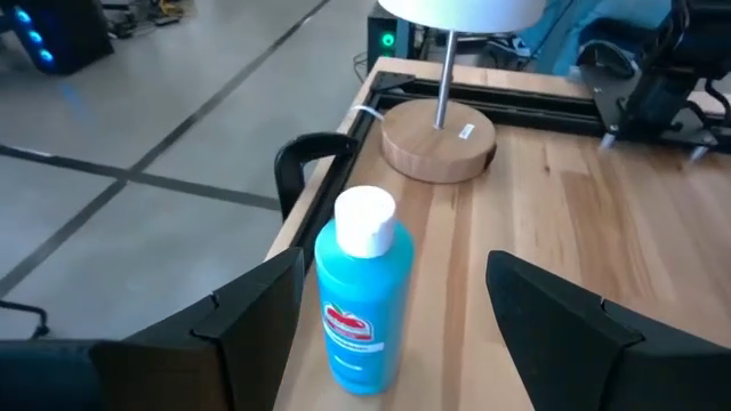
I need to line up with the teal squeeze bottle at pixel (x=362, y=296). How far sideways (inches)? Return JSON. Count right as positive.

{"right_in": -0.5}

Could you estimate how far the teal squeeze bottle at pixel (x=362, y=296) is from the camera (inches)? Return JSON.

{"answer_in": 6.8}

